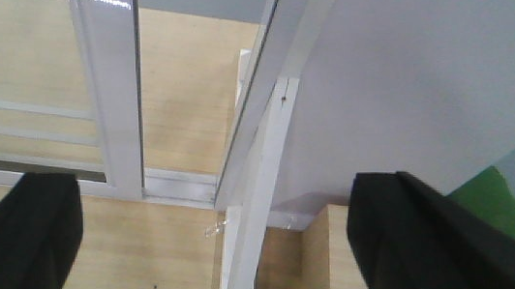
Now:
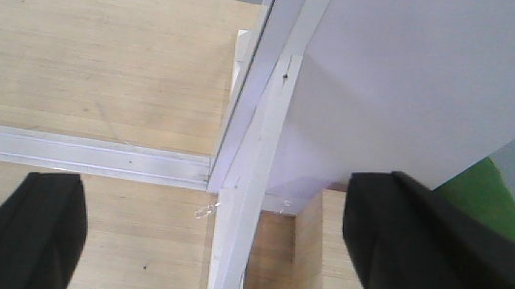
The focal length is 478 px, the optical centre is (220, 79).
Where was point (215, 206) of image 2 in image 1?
[223, 224]
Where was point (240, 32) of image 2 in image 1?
[242, 52]
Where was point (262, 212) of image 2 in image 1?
[269, 228]
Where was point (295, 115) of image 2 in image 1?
[296, 133]
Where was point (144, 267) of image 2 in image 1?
[154, 286]
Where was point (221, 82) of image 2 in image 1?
[224, 102]
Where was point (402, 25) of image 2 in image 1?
[391, 45]
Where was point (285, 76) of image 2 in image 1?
[283, 98]
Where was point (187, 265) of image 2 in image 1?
[197, 284]
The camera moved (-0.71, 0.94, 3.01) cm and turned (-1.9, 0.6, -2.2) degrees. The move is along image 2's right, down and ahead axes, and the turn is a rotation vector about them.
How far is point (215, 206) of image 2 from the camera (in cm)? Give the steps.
Match in image 1: (223, 224)
Lens distortion: small
Corrected for the turn = (223, 224) rotated by (1.9, -0.6, 2.2) degrees = (213, 207)
Shift in x = 213 - 215 = -2 px, too small to triangulate
Estimated depth ≈ 108.9 cm
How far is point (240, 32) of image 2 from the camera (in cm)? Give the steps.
Match in image 1: (242, 52)
Lens distortion: small
Corrected for the turn = (242, 52) rotated by (1.9, -0.6, 2.2) degrees = (238, 37)
Shift in y = 37 - 32 = 5 px, too small to triangulate
Estimated depth ≈ 134.4 cm
